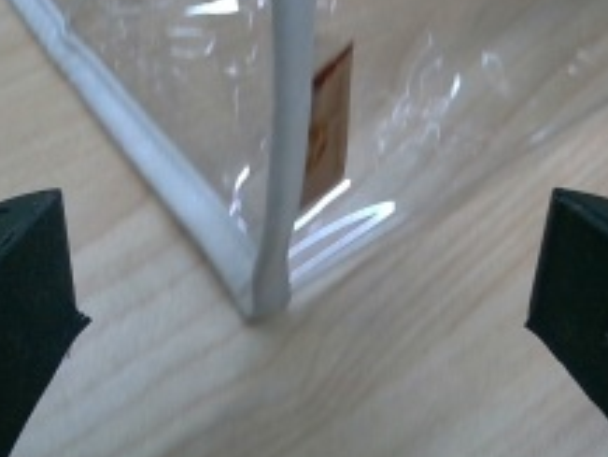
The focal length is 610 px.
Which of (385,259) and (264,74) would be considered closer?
(385,259)

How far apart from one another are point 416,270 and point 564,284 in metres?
0.070

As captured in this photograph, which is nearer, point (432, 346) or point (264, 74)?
point (432, 346)

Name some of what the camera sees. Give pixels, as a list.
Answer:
- small brown tag [329, 121]

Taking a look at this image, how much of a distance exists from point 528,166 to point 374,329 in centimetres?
7.1

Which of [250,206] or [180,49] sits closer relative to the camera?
[250,206]

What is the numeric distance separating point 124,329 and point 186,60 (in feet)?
0.301

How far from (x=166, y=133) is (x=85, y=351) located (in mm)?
68

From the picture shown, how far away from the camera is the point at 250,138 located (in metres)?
0.175

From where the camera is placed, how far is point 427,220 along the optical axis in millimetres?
165

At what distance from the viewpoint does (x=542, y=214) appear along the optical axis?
0.170 meters

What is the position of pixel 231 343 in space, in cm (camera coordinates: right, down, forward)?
(-1.7, 2.7, 14.1)

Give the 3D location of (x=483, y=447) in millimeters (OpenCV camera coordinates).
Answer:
(39, 48, 133)

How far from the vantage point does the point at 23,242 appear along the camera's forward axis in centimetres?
8.0

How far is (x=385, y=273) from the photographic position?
0.155 meters

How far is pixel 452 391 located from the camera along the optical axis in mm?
139

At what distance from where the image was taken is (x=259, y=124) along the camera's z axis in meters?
0.179

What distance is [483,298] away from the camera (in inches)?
6.05
